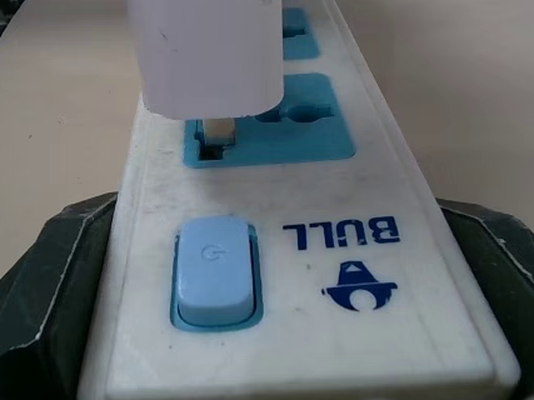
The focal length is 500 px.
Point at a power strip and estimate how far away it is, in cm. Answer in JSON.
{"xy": [375, 313], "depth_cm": 6.6}
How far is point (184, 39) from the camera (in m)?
0.07
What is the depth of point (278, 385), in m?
0.06
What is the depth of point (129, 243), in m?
0.08
